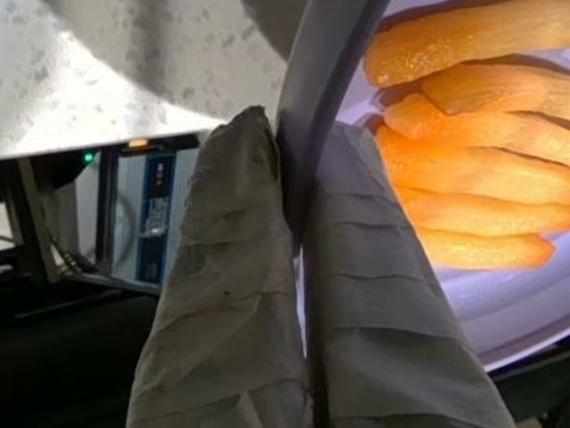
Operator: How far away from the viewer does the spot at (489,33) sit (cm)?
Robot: 15.8 centimeters.
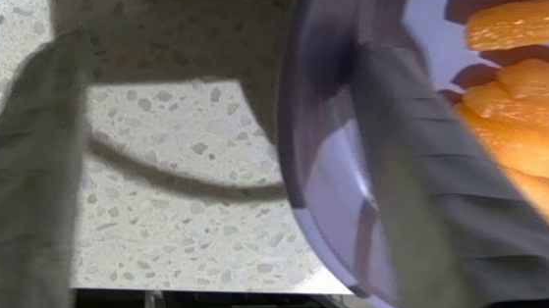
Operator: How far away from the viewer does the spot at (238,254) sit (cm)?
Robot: 18.2 centimeters.
